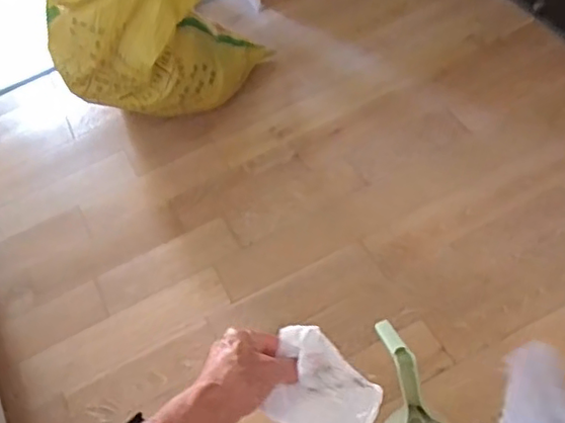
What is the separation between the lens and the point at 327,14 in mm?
1933

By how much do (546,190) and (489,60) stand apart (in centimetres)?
45.6

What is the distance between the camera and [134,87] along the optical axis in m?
1.536

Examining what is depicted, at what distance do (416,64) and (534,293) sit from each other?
0.762 meters

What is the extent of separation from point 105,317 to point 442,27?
1236 millimetres

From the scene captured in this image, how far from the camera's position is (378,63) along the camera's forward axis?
1817 mm

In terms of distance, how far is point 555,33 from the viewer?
170.0cm

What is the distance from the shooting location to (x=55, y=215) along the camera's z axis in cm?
161.7

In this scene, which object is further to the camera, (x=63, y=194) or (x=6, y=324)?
(x=63, y=194)

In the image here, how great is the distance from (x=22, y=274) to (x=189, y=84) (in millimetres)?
640

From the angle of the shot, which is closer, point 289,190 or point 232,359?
point 232,359

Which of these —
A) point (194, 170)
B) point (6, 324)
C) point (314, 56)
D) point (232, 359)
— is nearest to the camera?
point (232, 359)

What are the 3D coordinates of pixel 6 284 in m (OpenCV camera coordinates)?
(-0.690, 0.183, 1.528)

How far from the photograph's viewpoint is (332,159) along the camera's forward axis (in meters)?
1.589

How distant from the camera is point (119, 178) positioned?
1653mm

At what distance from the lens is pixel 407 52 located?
5.976ft

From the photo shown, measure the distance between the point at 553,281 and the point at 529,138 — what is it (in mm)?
401

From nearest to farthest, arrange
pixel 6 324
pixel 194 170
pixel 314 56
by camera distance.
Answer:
pixel 6 324 → pixel 194 170 → pixel 314 56

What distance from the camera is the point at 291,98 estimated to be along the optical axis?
1736 millimetres

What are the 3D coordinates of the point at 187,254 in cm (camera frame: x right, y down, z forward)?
(-22.9, 10.3, 148.4)

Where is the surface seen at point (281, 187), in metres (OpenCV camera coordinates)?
(-0.003, -0.060, 1.566)

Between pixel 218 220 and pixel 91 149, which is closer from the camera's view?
pixel 218 220

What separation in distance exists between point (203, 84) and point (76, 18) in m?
0.357
